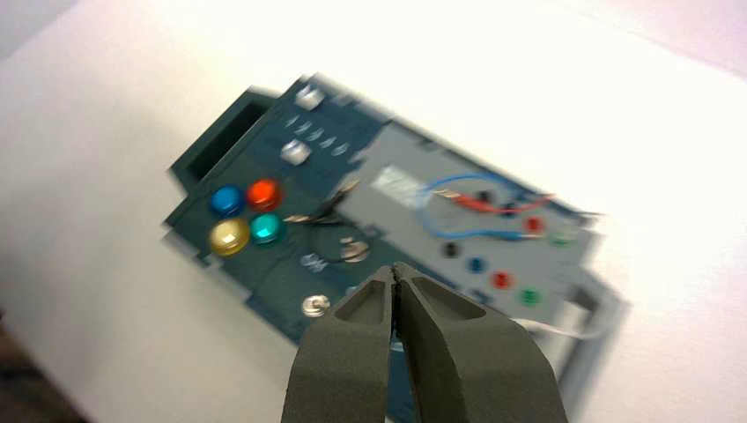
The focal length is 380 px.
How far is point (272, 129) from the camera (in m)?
0.368
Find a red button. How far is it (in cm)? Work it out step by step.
Pixel: (262, 193)
Endpoints: (247, 195), (281, 195)
Size in the image = 281 - 247 = 34 px
True size: about 3.0 cm
Distance = focal length * true size / size in the image = 380 * 3.0 / 34 = 33.5 cm
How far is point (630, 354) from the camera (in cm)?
34.4
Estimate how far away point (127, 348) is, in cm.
38.4
